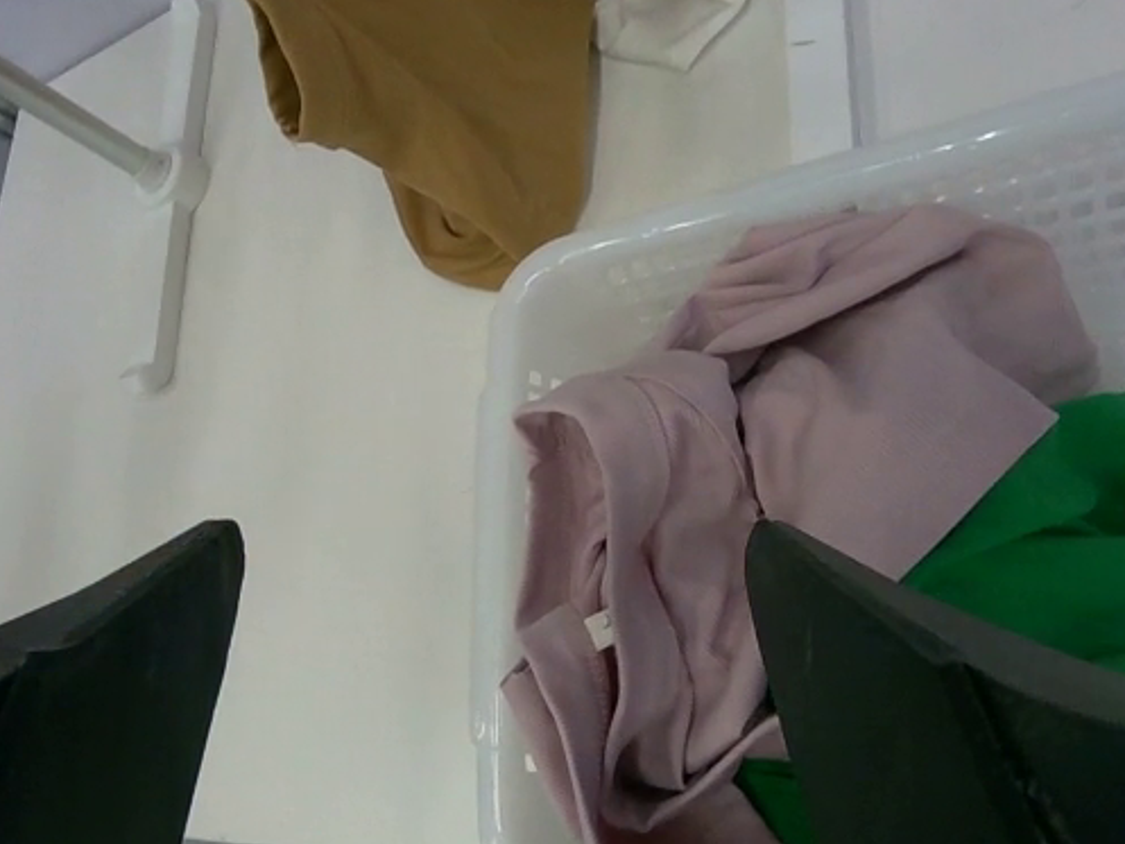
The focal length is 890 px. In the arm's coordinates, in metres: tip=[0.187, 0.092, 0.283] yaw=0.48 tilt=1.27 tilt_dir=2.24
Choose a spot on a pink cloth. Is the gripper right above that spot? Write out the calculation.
Pink cloth: pixel (766, 464)
Where the gripper would land: (853, 661)
Gap right in the picture ≈ 0.002 m
Gap up in the picture ≈ 0.058 m
Picture right, in the arm's axes = (cos(yaw), sin(yaw)) = (cos(0.48), sin(0.48)) = (0.887, 0.462)
Picture up, in the arm's axes = (-sin(yaw), cos(yaw)) = (-0.462, 0.887)
Move = gap right × picture right + gap up × picture up = 0.002 × (0.887, 0.462) + 0.058 × (-0.462, 0.887) = (-0.025, 0.052) m
New position = tip + move = (0.187, 0.092) + (-0.025, 0.052) = (0.162, 0.144) m
Length of the move = √((-0.025)² + 0.052²) = 0.058 m
Lined up (within 0.02 m)? 0.058 ≥ 0.02, so no
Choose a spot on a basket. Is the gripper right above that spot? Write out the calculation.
Basket: pixel (517, 329)
Where the gripper would land: (853, 661)
Gap right in the picture ≈ -0.095 m
Gap up in the picture ≈ 0.134 m
Picture right, in the arm's axes = (cos(yaw), sin(yaw)) = (cos(0.48), sin(0.48)) = (0.887, 0.462)
Picture up, in the arm's axes = (-sin(yaw), cos(yaw)) = (-0.462, 0.887)
Move = gap right × picture right + gap up × picture up = -0.095 × (0.887, 0.462) + 0.134 × (-0.462, 0.887) = (-0.146, 0.075) m
New position = tip + move = (0.187, 0.092) + (-0.146, 0.075) = (0.041, 0.167) m
Length of the move = √((-0.146)² + 0.075²) = 0.164 m
Lined up (within 0.02 m)? 0.164 ≥ 0.02, so no
